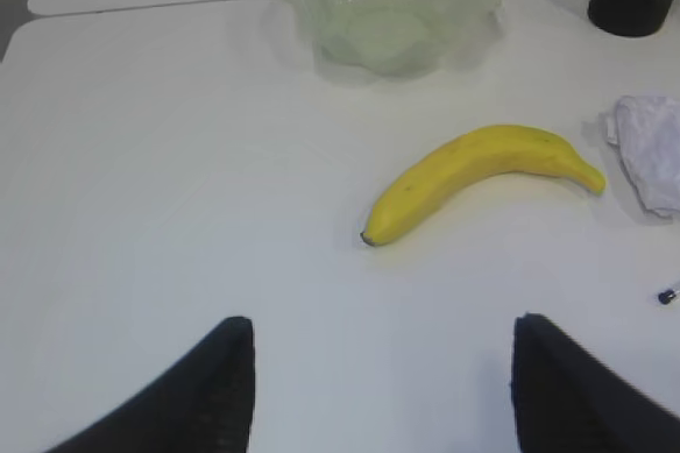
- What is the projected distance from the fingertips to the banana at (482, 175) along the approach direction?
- around 34.9 centimeters
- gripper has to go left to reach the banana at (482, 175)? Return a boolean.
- false
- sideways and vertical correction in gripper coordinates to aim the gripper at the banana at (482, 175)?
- right: 8.5 centimeters and down: 7.4 centimeters
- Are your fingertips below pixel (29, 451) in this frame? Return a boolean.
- false
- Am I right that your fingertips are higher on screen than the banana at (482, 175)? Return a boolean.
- false
